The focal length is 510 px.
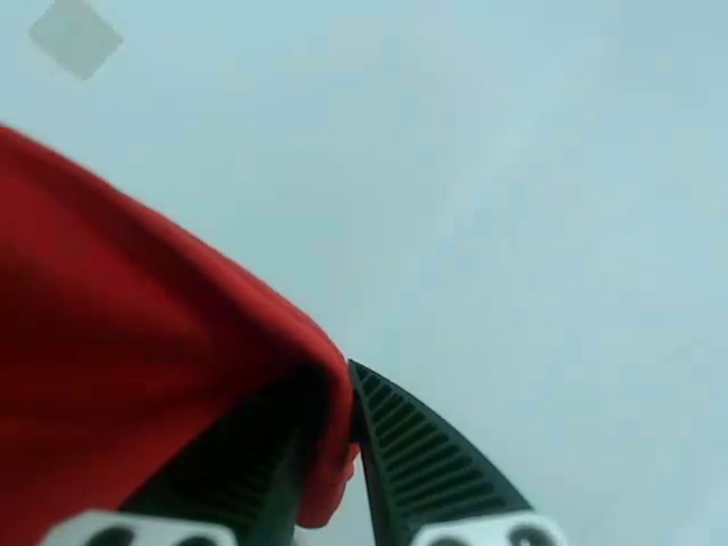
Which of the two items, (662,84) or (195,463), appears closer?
(195,463)

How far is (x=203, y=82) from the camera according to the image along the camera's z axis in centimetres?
52.7

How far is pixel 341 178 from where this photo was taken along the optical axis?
2.072ft

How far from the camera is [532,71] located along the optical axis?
62.8 cm

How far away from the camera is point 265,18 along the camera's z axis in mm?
520

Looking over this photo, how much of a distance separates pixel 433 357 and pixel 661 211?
1.056 feet

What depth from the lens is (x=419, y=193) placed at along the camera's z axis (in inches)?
26.20

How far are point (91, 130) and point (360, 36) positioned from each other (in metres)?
0.29

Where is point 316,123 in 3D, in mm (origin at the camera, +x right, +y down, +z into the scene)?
(-67, -174, 594)

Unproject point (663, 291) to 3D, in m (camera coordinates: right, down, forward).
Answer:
(0.333, 0.021, 0.594)

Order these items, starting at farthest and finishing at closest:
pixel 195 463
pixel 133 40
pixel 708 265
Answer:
pixel 708 265 > pixel 133 40 > pixel 195 463

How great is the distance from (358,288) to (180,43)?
1.130ft

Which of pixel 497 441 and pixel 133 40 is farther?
pixel 497 441

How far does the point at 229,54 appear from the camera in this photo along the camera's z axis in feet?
1.72

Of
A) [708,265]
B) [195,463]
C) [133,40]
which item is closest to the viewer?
[195,463]

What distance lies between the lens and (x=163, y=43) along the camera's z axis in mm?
496

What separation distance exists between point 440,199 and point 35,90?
0.45m

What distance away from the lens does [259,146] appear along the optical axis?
23.00 inches

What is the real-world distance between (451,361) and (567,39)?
1.376ft

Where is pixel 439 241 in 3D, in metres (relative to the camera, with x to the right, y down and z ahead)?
(0.086, -0.042, 0.680)

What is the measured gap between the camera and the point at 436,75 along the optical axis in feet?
2.00

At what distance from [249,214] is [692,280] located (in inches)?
20.49
